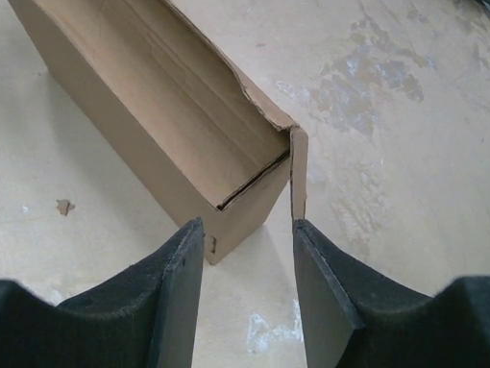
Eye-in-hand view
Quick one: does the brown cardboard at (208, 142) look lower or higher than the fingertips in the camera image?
higher
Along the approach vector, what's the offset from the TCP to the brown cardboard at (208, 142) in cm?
6.2 centimetres
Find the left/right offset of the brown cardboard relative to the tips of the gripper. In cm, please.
left: 2.1 centimetres
